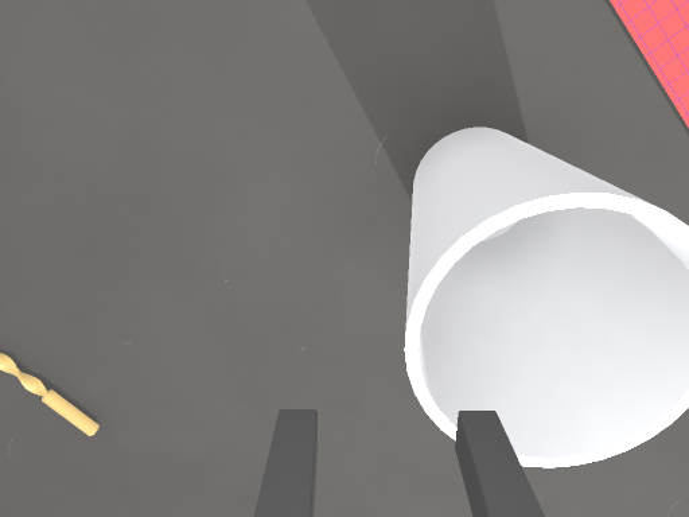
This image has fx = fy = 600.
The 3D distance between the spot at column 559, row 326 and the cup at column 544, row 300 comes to 1.4 cm.
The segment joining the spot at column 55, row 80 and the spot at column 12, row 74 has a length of 1.6 cm.
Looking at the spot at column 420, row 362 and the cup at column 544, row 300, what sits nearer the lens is the spot at column 420, row 362.
